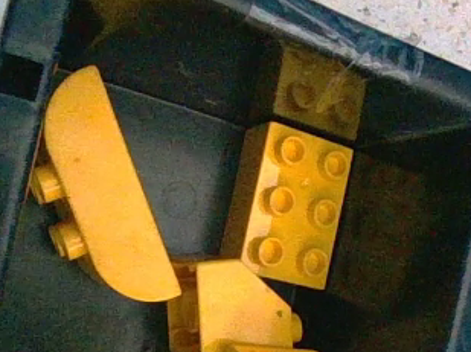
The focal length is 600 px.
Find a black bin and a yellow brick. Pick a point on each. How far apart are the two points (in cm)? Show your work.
Black bin: at (28, 329), depth ≈ 17.4 cm
Yellow brick: at (291, 177), depth ≈ 18.7 cm
Gap in the image plane ≈ 9.1 cm
Depth gap = 18.7 - 17.4 = 1.3 cm
Distance = √(gap in the image plane² + depth gap²) = √(9.1² + 1.3²) = 9.2 cm
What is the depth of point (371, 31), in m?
0.130
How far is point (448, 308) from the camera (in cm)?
14.9
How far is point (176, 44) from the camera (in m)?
0.139
